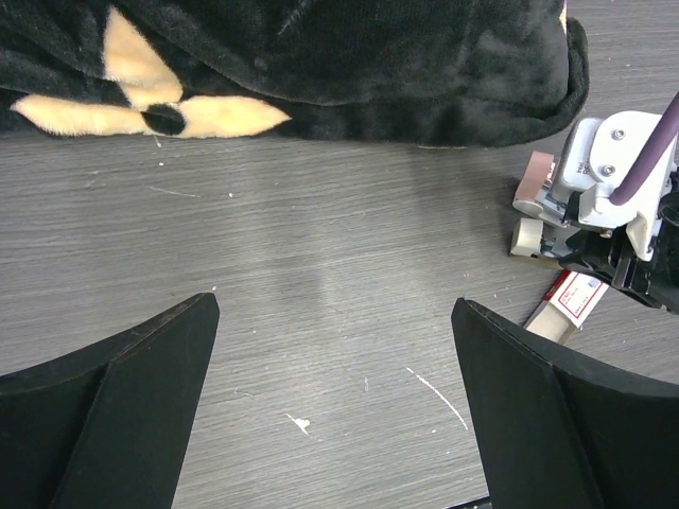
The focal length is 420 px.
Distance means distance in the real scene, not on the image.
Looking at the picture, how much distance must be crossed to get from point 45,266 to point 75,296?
0.030 m

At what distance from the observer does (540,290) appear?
376mm

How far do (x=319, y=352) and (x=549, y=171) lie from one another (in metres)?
0.221

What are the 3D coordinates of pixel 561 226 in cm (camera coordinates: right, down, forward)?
(20.1, -2.7, 37.4)

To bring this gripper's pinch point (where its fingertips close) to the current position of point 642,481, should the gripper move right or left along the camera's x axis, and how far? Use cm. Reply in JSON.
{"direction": "right", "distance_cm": 4.7}

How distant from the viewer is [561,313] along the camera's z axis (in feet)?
1.214

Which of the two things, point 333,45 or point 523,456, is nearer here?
point 523,456

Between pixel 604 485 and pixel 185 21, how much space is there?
0.786 ft

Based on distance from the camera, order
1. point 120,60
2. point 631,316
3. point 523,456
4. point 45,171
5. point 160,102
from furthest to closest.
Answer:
point 631,316 > point 45,171 > point 160,102 > point 120,60 > point 523,456

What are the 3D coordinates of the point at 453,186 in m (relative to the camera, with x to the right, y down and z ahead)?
(0.099, -0.061, 0.361)

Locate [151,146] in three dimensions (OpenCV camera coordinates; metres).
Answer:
(-0.142, -0.082, 0.312)

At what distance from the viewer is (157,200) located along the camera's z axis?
312mm

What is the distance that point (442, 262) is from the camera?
0.357m

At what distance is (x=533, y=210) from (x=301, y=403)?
25.5 centimetres

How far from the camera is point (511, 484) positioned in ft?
0.326

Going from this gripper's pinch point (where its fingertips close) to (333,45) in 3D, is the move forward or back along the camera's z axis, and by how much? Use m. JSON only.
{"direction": "forward", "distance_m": 0.085}

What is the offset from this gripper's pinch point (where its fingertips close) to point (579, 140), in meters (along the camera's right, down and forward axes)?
(0.125, -0.076, 0.062)

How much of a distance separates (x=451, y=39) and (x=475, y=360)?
8.02 inches

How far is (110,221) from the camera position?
305 millimetres

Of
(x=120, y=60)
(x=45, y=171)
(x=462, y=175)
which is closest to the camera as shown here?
(x=120, y=60)

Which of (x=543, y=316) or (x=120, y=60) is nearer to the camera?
(x=120, y=60)

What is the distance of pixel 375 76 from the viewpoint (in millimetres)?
264

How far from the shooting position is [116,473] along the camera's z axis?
0.082 m

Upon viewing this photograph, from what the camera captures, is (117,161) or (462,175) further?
(462,175)

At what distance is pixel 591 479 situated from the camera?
7.1 cm

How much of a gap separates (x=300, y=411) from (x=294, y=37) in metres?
0.264

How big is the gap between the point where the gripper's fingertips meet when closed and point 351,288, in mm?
192
